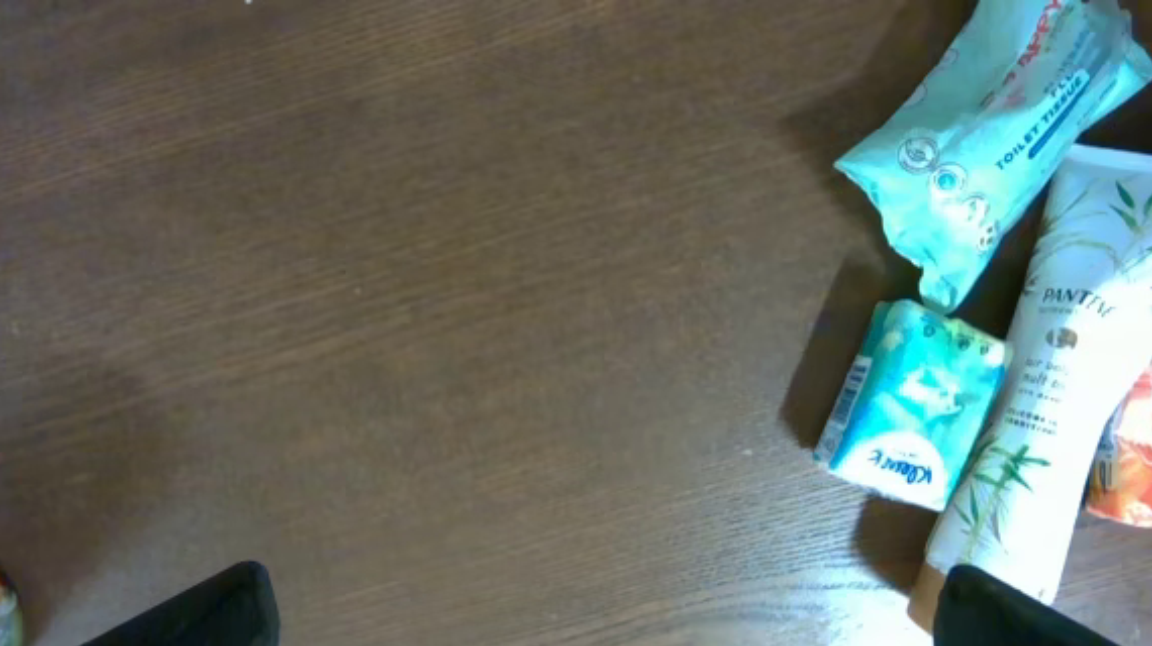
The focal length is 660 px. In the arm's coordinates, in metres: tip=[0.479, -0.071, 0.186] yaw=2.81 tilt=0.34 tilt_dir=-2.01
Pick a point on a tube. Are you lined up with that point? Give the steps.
Tube: at (1144, 231)
Going straight down, the gripper lands at: (582, 400)
Gap right in the image ~ 0.210 m
Gap up in the image ~ 0.072 m
Image right, in the arm's axes = (cos(yaw), sin(yaw)) = (cos(2.81), sin(2.81)) = (-0.946, 0.326)
Image up, in the arm's axes = (-sin(yaw), cos(yaw)) = (-0.326, -0.946)
Move = gap right * image right + gap up * image up = 0.210 * (-0.946, 0.326) + 0.072 * (-0.326, -0.946) = (-0.222, 0.000) m
Target = tip + move = (0.479, -0.071) + (-0.222, 0.000) = (0.257, -0.071) m
Length of the move = sqrt((-0.222)**2 + 0.000**2) = 0.222 m
Lined up (within 0.02 m)? 0.222 >= 0.02, so no
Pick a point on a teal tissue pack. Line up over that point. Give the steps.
Teal tissue pack: at (924, 376)
Going straight down, the gripper lands at: (582, 400)
Gap right in the image ~ 0.136 m
Gap up in the image ~ 0.015 m
Image right, in the arm's axes = (cos(yaw), sin(yaw)) = (cos(2.81), sin(2.81)) = (-0.946, 0.326)
Image up, in the arm's axes = (-sin(yaw), cos(yaw)) = (-0.326, -0.946)
Move = gap right * image right + gap up * image up = 0.136 * (-0.946, 0.326) + 0.015 * (-0.326, -0.946) = (-0.134, 0.030) m
Target = tip + move = (0.479, -0.071) + (-0.134, 0.030) = (0.345, -0.041) m
Length of the move = sqrt((-0.134)**2 + 0.030**2) = 0.137 m
Lined up before moving (within 0.02 m)? 0.137 >= 0.02, so no
